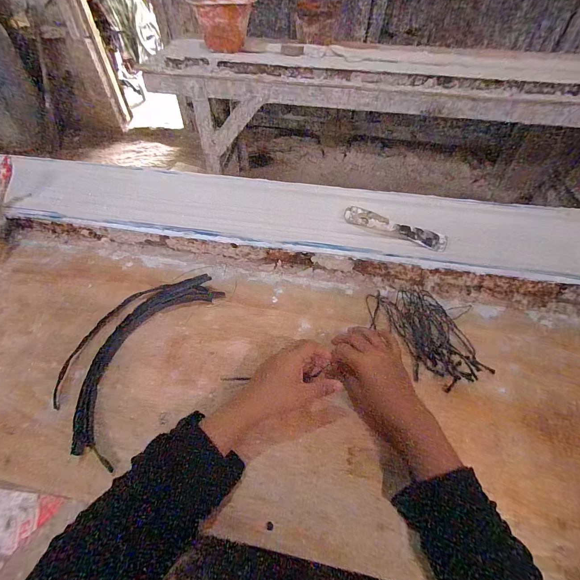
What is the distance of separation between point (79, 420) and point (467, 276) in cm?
62.5

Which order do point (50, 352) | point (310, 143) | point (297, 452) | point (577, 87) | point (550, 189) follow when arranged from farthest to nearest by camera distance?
point (310, 143) → point (550, 189) → point (577, 87) → point (50, 352) → point (297, 452)

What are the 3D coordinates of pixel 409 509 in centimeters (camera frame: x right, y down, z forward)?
(12.9, 23.9, 35.8)

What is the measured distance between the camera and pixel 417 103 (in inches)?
46.41

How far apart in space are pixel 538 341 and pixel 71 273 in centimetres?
80.8

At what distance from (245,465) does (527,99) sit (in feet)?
5.00

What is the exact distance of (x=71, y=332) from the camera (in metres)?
0.47

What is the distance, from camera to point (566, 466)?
0.40 metres

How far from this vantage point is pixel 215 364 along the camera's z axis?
0.45 metres

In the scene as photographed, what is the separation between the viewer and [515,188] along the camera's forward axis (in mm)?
2016

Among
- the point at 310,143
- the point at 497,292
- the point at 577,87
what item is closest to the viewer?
the point at 497,292

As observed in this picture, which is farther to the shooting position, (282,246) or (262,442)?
(282,246)

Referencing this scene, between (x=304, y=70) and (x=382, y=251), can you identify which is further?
(x=304, y=70)

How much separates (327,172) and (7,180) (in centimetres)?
212.1

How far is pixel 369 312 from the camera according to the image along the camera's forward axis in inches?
20.27

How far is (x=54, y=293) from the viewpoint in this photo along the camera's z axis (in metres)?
0.51

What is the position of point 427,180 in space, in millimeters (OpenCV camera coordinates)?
(1009, -821, 2277)

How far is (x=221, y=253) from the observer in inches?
22.25

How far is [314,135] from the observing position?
2259mm

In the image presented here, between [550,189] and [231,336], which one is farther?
[550,189]

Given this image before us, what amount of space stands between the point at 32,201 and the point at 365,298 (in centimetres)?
68.6

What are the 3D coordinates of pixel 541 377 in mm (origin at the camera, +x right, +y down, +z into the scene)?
(361, 123, 475)

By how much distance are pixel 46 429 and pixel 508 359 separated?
65.1cm
